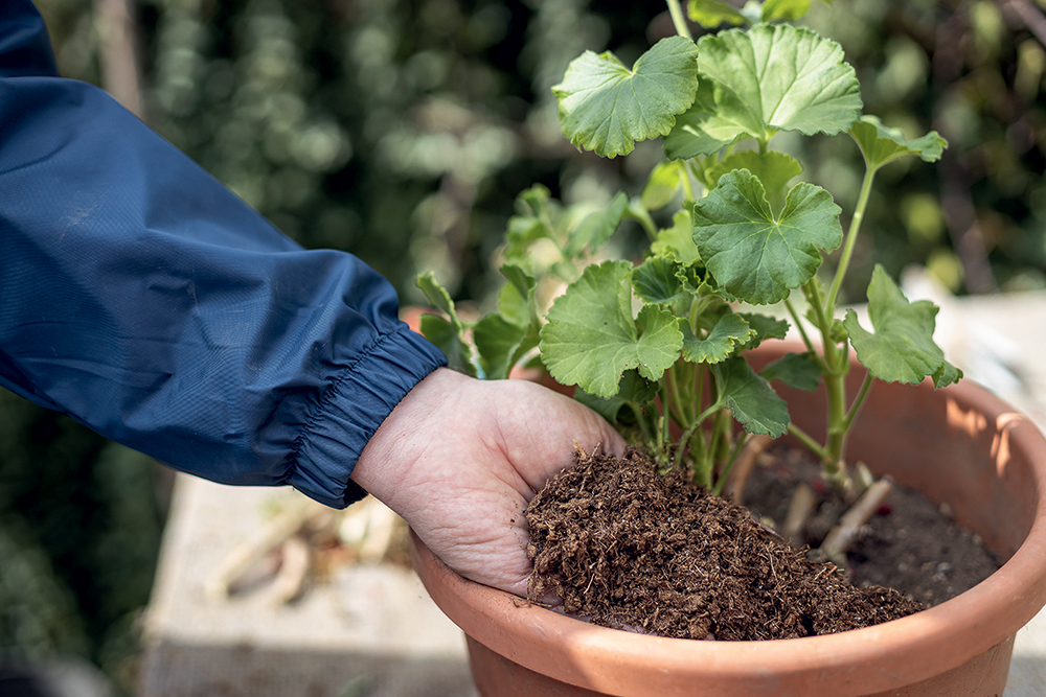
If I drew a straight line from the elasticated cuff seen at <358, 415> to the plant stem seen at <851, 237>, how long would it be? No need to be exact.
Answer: 26 centimeters
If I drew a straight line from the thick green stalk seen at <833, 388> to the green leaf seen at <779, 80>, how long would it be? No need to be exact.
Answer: 16 centimeters
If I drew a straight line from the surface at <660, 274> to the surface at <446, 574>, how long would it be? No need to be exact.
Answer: 18 centimeters
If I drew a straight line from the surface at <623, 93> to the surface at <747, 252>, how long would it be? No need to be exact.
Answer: 9 centimeters
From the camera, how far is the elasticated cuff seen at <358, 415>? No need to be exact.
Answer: 47 centimeters
